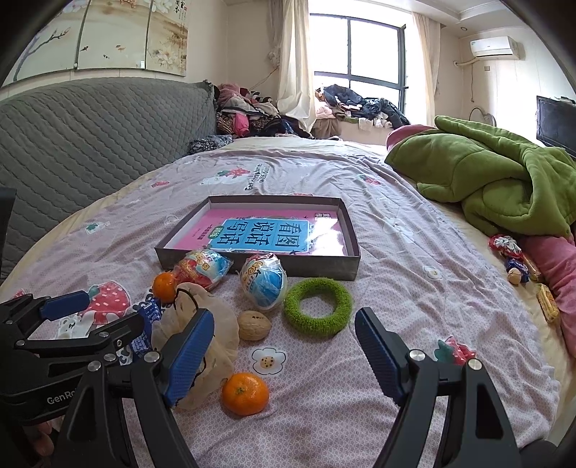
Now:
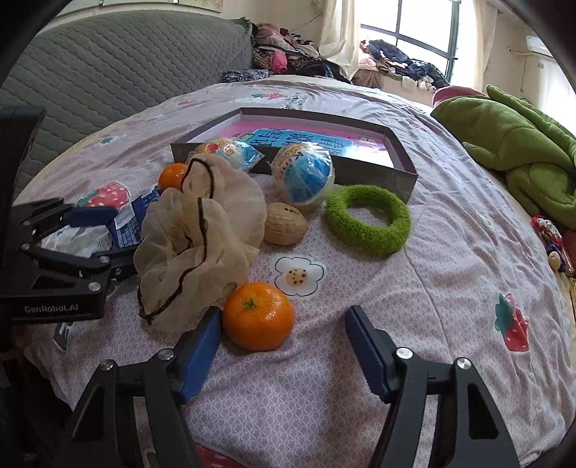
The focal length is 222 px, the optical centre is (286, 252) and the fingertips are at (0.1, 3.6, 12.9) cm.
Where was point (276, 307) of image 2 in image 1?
[256, 389]
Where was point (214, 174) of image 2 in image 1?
[196, 300]
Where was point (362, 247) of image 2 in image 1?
[312, 334]
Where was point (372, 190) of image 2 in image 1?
[320, 282]
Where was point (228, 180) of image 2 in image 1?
[208, 306]
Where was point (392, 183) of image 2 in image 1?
[339, 267]
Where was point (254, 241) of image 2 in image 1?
[234, 344]
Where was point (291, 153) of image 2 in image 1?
[252, 271]
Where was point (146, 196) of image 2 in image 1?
[147, 308]
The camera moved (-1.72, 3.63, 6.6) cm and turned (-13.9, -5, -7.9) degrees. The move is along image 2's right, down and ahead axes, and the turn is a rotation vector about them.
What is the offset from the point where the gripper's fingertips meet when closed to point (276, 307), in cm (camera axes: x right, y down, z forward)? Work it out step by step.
Same point in image 1: (256, 389)
Lens distortion: too large to triangulate
Depth by eye ≈ 10.5 cm
Right of the camera = (x - centre x) × depth / focal length = (276 - 286) × 10.5 / 222 = -0.5 cm
Down from the camera = (y - centre y) × depth / focal length = (307 - 252) × 10.5 / 222 = 2.6 cm
Offset = (right, down, depth) - fingertips = (-0.5, 2.6, 10.5) - (0.1, 3.6, 12.9) = (-0.6, -1.0, -2.4) cm
Would the fingertips close on that exact spot? maybe
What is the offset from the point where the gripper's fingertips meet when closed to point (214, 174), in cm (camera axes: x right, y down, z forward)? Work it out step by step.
Same point in image 1: (196, 300)
Lens distortion: too large to triangulate
Depth by eye ≈ 12.3 cm
Right of the camera ≈ -4.4 cm
Down from the camera ≈ -4.7 cm
Offset = (right, down, depth) - fingertips = (-4.4, -4.7, 12.3) - (0.1, 3.6, 12.9) = (-4.5, -8.3, -0.6) cm
Would the fingertips close on that exact spot? no
